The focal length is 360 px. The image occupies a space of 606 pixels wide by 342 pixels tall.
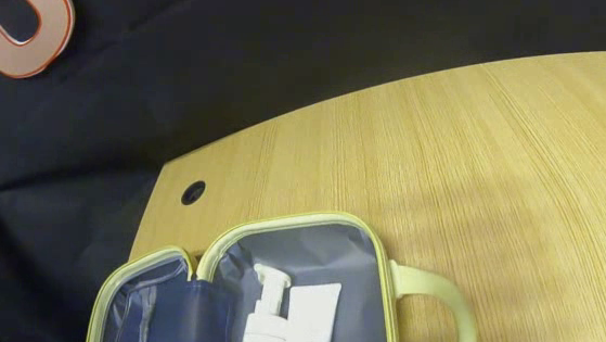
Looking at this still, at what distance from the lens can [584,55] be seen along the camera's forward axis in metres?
0.456

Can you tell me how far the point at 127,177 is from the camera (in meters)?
0.619

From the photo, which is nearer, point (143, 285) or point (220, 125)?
point (143, 285)

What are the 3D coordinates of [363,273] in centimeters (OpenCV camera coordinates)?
(6.0, 11.6, 33.2)

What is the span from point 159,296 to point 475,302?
399 millimetres

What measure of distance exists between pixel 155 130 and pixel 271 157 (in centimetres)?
21.3

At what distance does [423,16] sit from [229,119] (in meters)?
0.360

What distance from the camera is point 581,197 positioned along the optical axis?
30.0 cm

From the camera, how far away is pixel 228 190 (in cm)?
57.8

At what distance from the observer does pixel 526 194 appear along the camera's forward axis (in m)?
0.337

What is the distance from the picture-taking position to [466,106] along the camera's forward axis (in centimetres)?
47.9

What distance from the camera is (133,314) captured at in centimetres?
42.2

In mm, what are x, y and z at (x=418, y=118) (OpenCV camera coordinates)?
(169, -94, 500)

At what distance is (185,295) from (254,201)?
218 millimetres

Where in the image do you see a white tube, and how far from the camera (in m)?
[311, 336], 0.301 m

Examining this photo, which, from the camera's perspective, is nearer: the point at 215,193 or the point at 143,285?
the point at 143,285

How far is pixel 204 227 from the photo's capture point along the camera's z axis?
544mm

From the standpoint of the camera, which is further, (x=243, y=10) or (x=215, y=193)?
(x=215, y=193)
